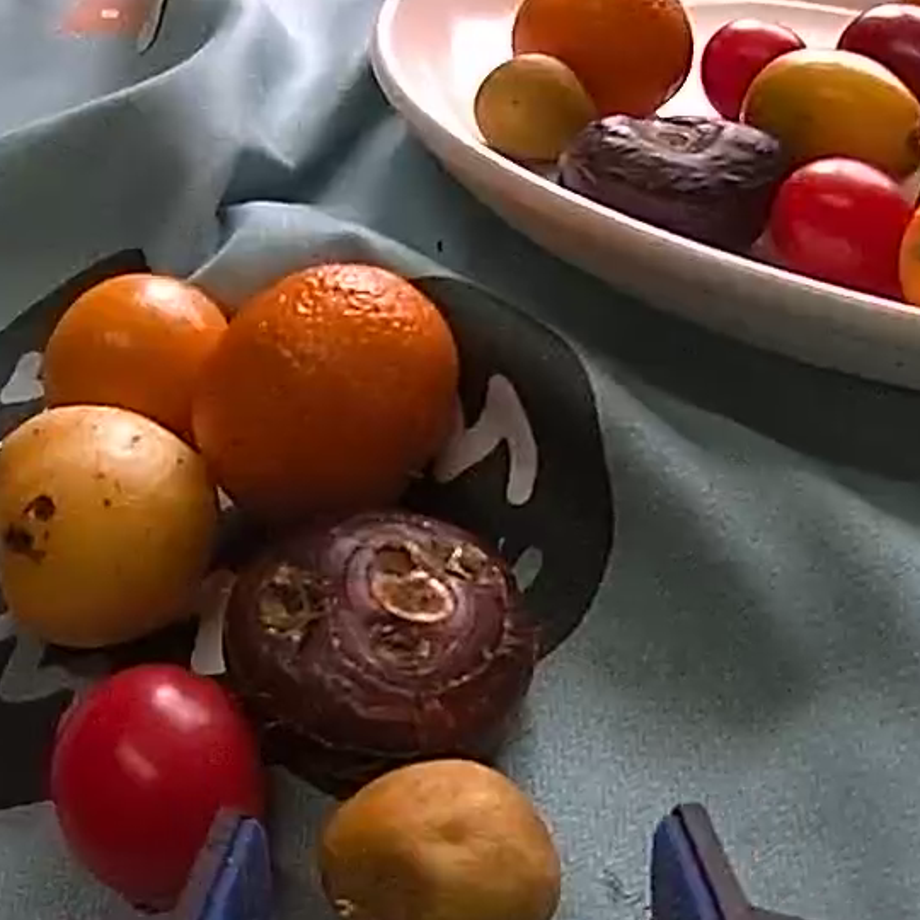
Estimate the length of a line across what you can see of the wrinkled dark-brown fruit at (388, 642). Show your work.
True size ≈ 4.1 cm
Opposite edges: (227, 680), (524, 611)
Apparent size = √((524 − 227)² + (680 − 611)²) = 305 px
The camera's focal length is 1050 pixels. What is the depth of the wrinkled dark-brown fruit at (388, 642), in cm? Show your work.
Distance from the camera = focal length × true size ÷ apparent size = 1050 × 4.1 ÷ 305 = 14.1 cm
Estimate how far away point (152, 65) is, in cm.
28.9
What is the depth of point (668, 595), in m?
0.155
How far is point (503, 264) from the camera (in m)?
0.208
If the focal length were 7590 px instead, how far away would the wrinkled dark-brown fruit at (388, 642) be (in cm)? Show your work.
Distance from the camera = focal length × true size ÷ apparent size = 7590 × 4.1 ÷ 305 = 102.0 cm
